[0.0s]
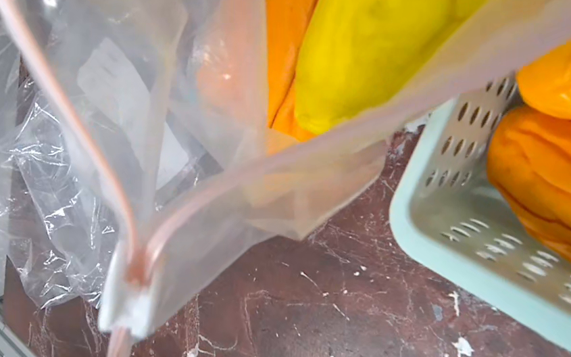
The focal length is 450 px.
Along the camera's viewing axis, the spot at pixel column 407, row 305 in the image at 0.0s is 301 millimeters out.
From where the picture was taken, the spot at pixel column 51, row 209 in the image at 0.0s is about 519 millimeters away.
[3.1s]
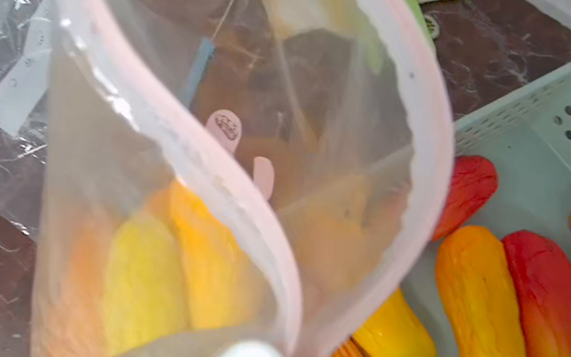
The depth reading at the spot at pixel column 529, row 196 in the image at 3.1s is 452 millimeters.
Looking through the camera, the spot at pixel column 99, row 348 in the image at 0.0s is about 477 millimeters away.
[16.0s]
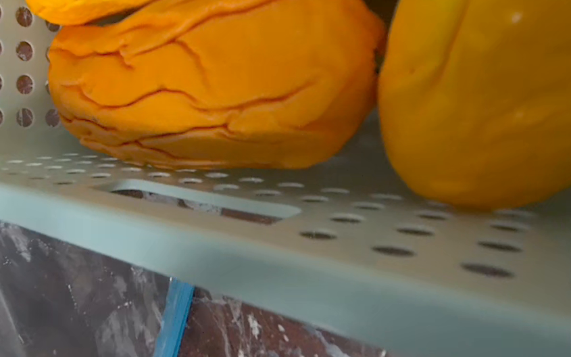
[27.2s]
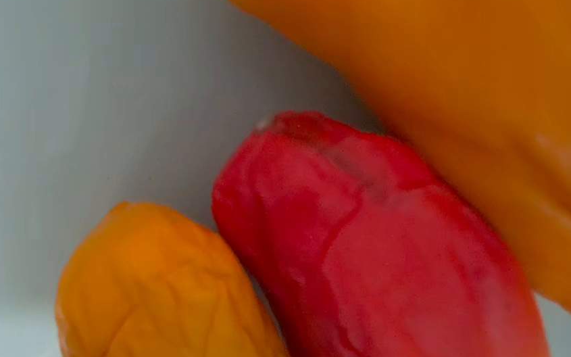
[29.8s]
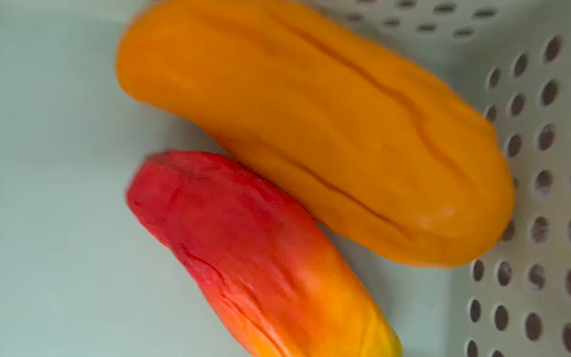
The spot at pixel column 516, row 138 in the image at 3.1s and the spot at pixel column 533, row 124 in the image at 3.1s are 21 millimeters apart.
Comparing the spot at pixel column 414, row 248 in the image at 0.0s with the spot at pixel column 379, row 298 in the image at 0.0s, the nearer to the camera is the spot at pixel column 414, row 248 in the image at 0.0s.
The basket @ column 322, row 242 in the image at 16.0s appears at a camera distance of 95 millimeters.
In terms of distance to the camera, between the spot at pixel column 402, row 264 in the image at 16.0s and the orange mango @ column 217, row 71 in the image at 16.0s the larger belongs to the orange mango @ column 217, row 71 in the image at 16.0s.
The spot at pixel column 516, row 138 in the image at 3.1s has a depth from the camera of 472 millimeters.
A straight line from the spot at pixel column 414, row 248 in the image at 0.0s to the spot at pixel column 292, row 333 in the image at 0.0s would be 161 millimeters long.
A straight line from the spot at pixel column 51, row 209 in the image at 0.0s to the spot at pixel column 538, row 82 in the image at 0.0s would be 499 millimeters long.
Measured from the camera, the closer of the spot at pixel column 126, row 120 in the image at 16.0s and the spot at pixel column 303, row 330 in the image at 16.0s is the spot at pixel column 126, row 120 in the image at 16.0s.
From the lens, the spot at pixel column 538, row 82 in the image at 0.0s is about 225 millimeters away.
